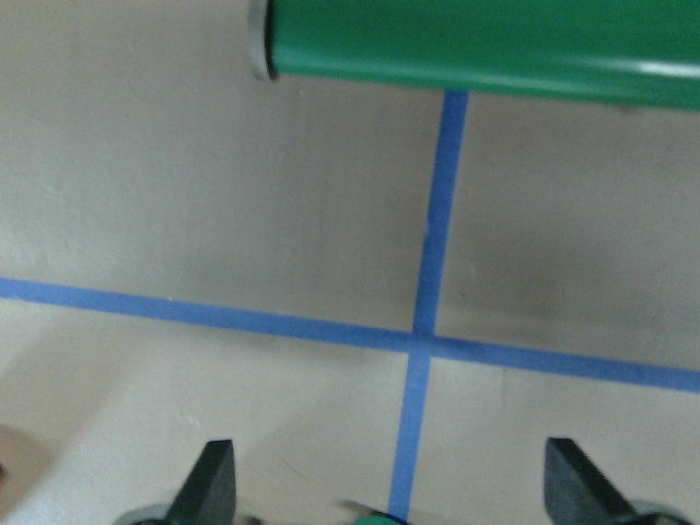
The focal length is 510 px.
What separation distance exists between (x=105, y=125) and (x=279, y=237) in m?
0.094

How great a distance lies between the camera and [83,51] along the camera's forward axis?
22.5cm

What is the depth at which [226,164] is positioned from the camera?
8.86 inches

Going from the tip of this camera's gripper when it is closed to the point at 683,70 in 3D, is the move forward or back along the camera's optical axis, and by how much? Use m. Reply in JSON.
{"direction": "back", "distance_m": 0.019}

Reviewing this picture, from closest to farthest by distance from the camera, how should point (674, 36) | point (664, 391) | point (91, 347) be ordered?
point (674, 36)
point (664, 391)
point (91, 347)

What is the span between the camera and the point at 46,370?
245 mm

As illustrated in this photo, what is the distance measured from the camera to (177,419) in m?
0.242

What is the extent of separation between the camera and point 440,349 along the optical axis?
226mm

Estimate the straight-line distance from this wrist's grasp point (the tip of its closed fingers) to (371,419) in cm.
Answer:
7.4

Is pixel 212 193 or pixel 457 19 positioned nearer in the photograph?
pixel 457 19

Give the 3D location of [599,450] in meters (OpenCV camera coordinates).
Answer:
(0.110, 0.084, 0.226)

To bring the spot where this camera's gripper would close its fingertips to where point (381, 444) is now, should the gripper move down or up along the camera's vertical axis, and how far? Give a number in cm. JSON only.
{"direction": "down", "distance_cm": 2.6}

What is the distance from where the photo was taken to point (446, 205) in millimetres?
218

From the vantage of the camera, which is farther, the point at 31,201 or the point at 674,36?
the point at 31,201

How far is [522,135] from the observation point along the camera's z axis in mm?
212

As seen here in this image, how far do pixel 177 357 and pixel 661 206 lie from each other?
224 mm

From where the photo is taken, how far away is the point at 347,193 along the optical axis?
22.2 cm

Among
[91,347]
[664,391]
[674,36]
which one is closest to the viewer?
[674,36]

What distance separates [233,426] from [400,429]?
0.079 meters

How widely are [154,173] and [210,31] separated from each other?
6.7 cm

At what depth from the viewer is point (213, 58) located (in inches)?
8.67

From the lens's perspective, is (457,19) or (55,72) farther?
(55,72)

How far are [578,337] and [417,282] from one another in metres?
0.074

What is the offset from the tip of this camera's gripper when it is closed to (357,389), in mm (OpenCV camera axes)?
(-11, 0, 72)

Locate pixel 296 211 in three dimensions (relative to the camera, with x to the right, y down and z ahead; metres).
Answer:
(-0.026, -0.022, 0.225)

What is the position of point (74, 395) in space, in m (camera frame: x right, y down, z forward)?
(-0.136, 0.065, 0.245)

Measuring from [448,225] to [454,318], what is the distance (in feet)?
0.135
